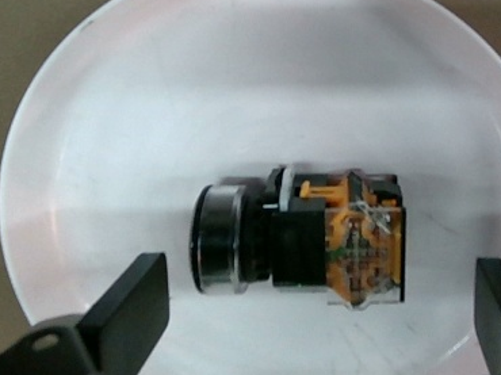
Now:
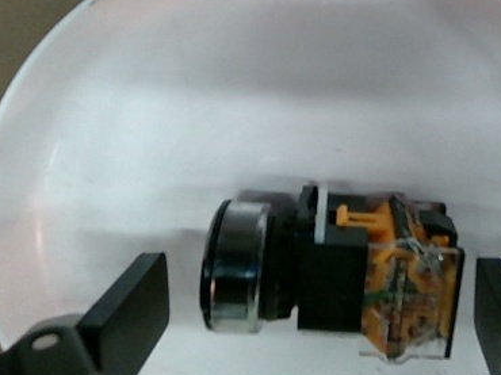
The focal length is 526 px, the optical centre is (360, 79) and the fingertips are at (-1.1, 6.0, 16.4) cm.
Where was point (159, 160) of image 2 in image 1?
[150, 157]
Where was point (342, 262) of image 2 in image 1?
[305, 226]
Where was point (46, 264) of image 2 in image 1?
[62, 255]
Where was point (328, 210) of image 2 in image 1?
[293, 186]
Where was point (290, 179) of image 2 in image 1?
[263, 164]
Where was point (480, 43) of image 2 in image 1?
[410, 37]
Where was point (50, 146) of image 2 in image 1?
[58, 154]
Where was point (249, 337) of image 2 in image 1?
[235, 297]
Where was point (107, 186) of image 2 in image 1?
[109, 183]
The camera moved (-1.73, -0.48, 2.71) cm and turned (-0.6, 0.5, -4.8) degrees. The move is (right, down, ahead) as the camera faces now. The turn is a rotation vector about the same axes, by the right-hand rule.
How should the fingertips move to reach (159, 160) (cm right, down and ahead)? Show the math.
Match in image 1: (150, 157)
Lens distortion: small
Corrected for the turn = (150, 157) rotated by (0.6, -0.5, 4.8) degrees = (139, 134)
Disparity in y = 134 - 160 = -26 px
Pixels from centre = 134 - 79 = 55 px
Depth = (focal length · move down - pixels from centre · move ahead) / disparity = (526 · (-0.48) - 55 · 2.71) / (-26) = (-252.48 - 149.05) / (-26) = -401.53 / (-26) = 15.4 cm
Right of the camera = (x - centre x) · depth / focal length = (159 - 360) · 15.4 / 526 = -5.9 cm
Down from the camera = (y - centre y) · depth / focal length = (160 - 79) · 15.4 / 526 = 2.4 cm
From the fingertips = (right, down, depth) - fingertips = (-5.9, 2.4, 15.4) - (-1.1, 6.0, 16.4) = (-4.8, -3.6, -1.0) cm
Between the fingers? no
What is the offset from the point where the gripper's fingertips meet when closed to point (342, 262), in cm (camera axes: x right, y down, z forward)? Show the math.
Match in image 1: (305, 226)
Lens distortion: small
Corrected for the turn = (305, 226) rotated by (0.6, -0.5, 4.8) degrees = (289, 215)
Disparity in x = 289 - 342 = -53 px
Pixels from centre = 289 - 360 = -71 px
Depth = (focal length · move right - pixels from centre · move ahead) / disparity = (526 · (-1.73) - (-71) · 2.71) / (-53) = (-909.98 - (-192.41)) / (-53) = -717.57 / (-53) = 13.5 cm
Right of the camera = (x - centre x) · depth / focal length = (342 - 360) · 13.5 / 526 = -0.5 cm
Down from the camera = (y - centre y) · depth / focal length = (262 - 79) · 13.5 / 526 = 4.7 cm
From the fingertips = (right, down, depth) - fingertips = (-0.5, 4.7, 13.5) - (-1.1, 6.0, 16.4) = (0.6, -1.3, -2.9) cm
Between the fingers? maybe
